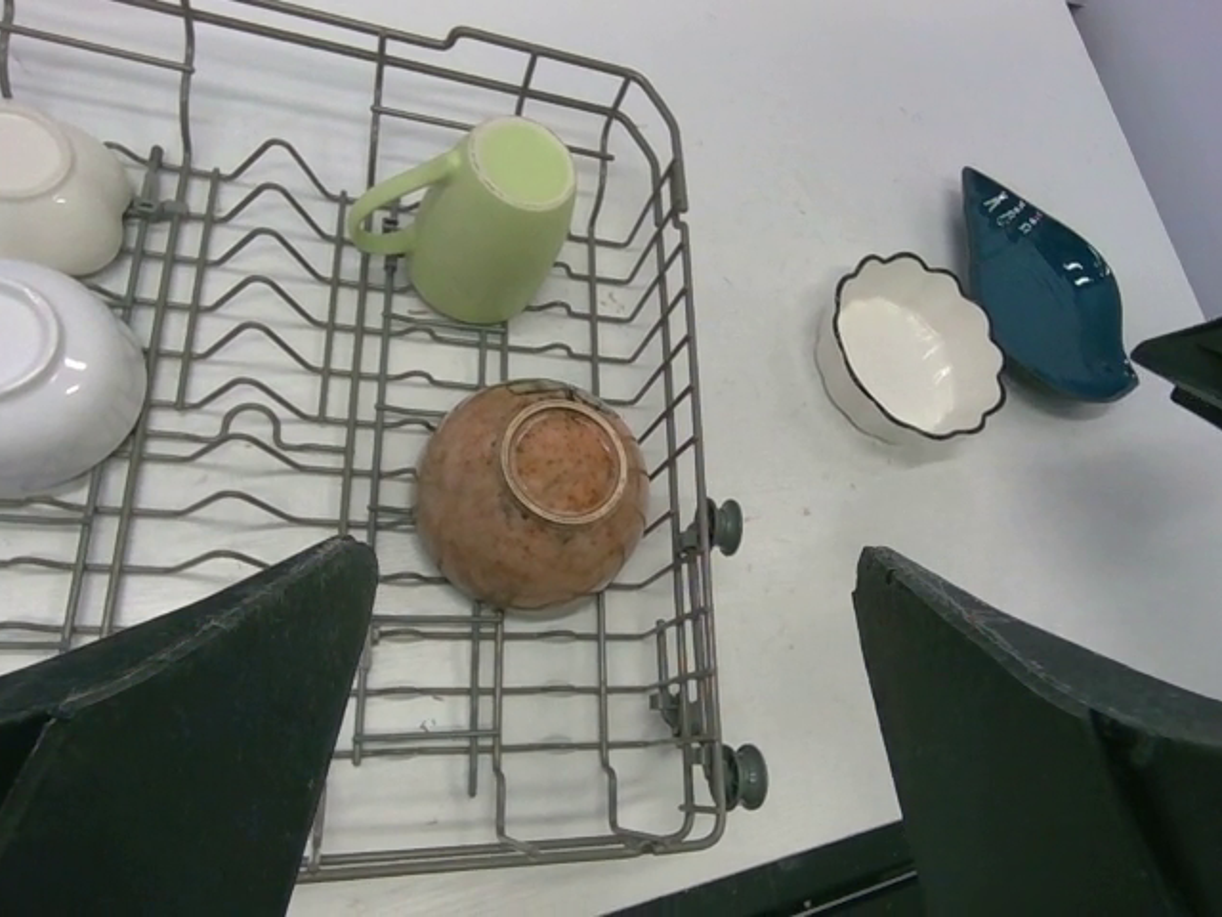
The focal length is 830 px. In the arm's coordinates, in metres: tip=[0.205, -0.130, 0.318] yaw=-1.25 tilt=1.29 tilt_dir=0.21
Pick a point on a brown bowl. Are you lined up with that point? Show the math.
Brown bowl: at (533, 482)
Going straight down, the gripper lands at: (417, 713)
Error right in the picture ~ 0.038 m
Error up in the picture ~ 0.103 m
Picture right, in the arm's axes = (cos(yaw), sin(yaw)) = (cos(-1.25), sin(-1.25)) = (0.315, -0.949)
Picture up, in the arm's axes = (-sin(yaw), cos(yaw)) = (0.949, 0.315)
Move = error right * picture right + error up * picture up = 0.038 * (0.315, -0.949) + 0.103 * (0.949, 0.315) = (0.110, -0.004) m
New position = tip + move = (0.205, -0.130) + (0.110, -0.004) = (0.315, -0.134) m
Length of the move = sqrt(0.110**2 + (-0.004)**2) = 0.110 m
Lined up (within 0.02 m)? 0.110 >= 0.02, so no
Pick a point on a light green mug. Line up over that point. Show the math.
Light green mug: at (484, 239)
Going straight down, the gripper lands at: (417, 713)
Error right in the picture ~ 0.001 m
Error up in the picture ~ 0.229 m
Picture right, in the arm's axes = (cos(yaw), sin(yaw)) = (cos(-1.25), sin(-1.25)) = (0.315, -0.949)
Picture up, in the arm's axes = (-sin(yaw), cos(yaw)) = (0.949, 0.315)
Move = error right * picture right + error up * picture up = 0.001 * (0.315, -0.949) + 0.229 * (0.949, 0.315) = (0.218, 0.071) m
New position = tip + move = (0.205, -0.130) + (0.218, 0.071) = (0.423, -0.059) m
Length of the move = sqrt(0.218**2 + 0.071**2) = 0.229 m
Lined up already (within 0.02 m)? 0.229 >= 0.02, so no
